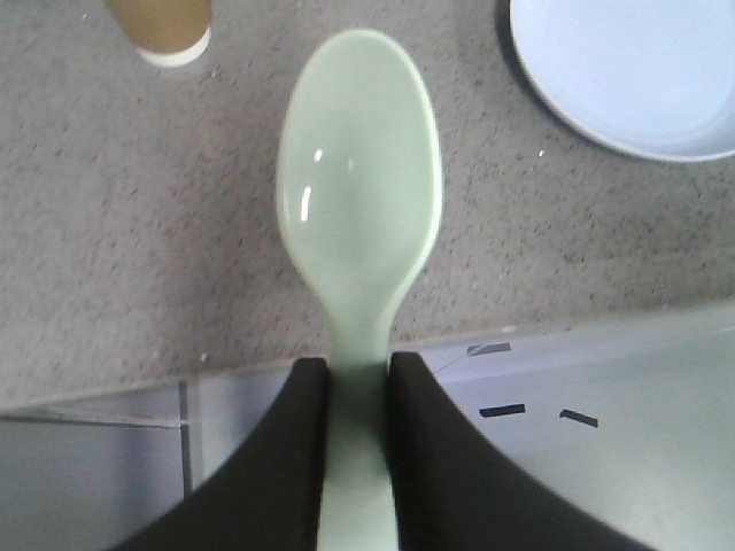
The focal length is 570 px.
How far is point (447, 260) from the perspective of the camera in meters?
0.395

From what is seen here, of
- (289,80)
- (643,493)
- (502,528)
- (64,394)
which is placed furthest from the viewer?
(643,493)

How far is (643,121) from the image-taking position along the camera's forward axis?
0.424m

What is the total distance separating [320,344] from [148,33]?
0.242 m

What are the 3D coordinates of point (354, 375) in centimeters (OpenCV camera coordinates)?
(0.0, 2.5, 11.3)

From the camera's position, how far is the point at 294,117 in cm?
11.5

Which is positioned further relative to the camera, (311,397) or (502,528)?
(311,397)

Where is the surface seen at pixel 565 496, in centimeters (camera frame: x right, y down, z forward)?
(15.0, 17.6, 41.0)

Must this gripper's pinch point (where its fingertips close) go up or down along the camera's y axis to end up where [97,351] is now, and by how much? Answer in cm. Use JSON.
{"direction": "down", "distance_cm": 3.6}

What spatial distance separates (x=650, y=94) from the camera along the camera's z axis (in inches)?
16.97

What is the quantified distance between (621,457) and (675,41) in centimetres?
85.3

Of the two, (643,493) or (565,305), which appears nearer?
(565,305)

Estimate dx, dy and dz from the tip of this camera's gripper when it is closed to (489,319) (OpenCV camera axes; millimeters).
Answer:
(90, 16, 263)

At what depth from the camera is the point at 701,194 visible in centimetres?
40.3

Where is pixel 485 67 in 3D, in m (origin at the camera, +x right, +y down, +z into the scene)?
(0.100, -0.142, 0.441)

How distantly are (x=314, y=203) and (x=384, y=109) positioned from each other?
0.075 feet

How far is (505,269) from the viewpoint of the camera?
0.391 metres

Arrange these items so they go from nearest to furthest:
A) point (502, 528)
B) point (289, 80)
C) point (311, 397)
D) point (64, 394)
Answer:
point (502, 528) → point (311, 397) → point (64, 394) → point (289, 80)

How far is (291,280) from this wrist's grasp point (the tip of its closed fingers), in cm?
26.1

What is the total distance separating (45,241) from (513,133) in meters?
0.345

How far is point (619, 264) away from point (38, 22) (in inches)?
18.59

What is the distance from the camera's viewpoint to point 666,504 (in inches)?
40.99

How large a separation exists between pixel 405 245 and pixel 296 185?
2.5 cm

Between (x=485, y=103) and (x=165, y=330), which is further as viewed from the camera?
(x=485, y=103)

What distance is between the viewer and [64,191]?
410 mm

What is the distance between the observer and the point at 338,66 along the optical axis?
120 mm

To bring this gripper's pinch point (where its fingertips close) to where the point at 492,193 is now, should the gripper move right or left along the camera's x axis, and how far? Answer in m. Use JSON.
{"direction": "right", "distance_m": 0.097}
